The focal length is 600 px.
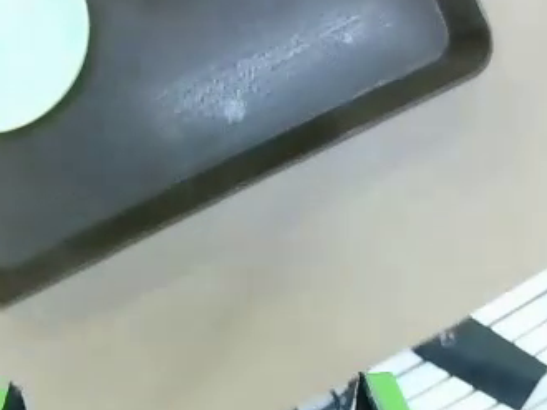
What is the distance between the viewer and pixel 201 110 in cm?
37.8

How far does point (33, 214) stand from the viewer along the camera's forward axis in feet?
1.219

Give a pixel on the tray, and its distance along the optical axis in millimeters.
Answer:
[212,98], 378 millimeters

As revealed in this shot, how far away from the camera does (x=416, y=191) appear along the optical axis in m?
0.405

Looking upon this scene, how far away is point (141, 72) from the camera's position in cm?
37.1

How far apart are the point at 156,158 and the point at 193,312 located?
105 millimetres

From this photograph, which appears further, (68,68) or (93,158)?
(93,158)

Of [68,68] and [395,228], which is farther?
[395,228]

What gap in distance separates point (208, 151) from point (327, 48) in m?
0.103

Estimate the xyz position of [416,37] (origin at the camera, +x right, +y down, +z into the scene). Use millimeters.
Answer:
(98, -113, 391)

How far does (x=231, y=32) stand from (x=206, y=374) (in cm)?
22.9

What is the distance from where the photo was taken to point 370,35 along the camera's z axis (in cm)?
38.7

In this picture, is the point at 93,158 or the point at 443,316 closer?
the point at 93,158

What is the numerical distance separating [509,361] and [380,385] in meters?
0.507

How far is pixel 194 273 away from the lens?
39.2 centimetres

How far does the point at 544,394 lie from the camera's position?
59.7 centimetres

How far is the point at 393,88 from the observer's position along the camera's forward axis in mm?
387

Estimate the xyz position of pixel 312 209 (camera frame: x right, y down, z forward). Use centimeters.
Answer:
(2.6, 0.3, 39.7)
